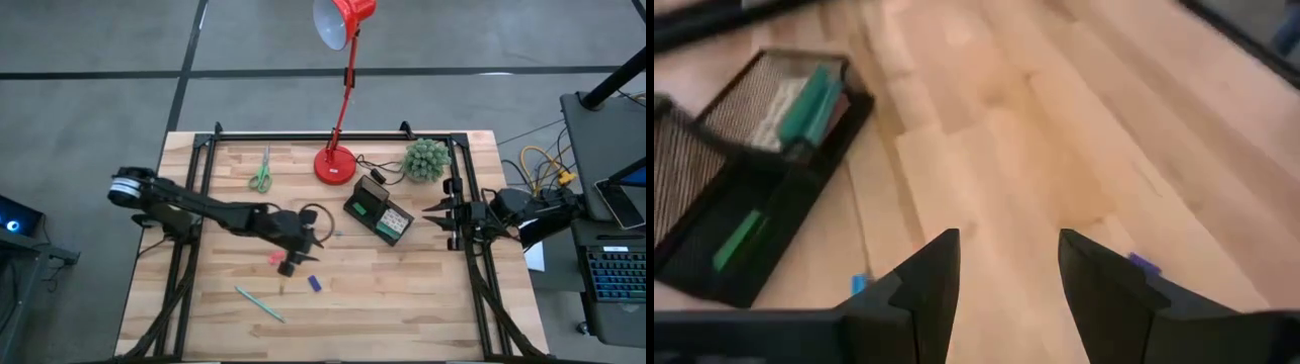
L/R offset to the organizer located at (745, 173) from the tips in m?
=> left: 0.207
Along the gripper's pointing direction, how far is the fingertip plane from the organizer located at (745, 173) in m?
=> 0.161
